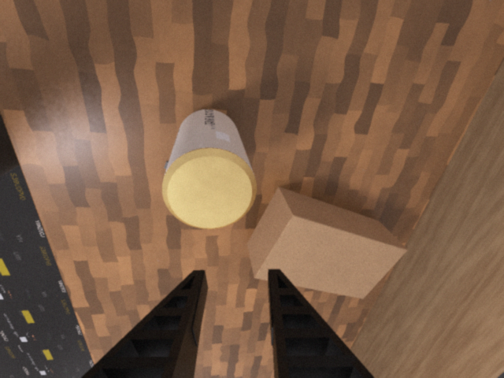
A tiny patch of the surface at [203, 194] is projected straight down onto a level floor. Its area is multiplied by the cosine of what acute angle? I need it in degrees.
0
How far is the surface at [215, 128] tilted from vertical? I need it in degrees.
0
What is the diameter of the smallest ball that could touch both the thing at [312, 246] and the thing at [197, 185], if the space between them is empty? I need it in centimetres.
7
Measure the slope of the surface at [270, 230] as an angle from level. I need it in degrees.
90
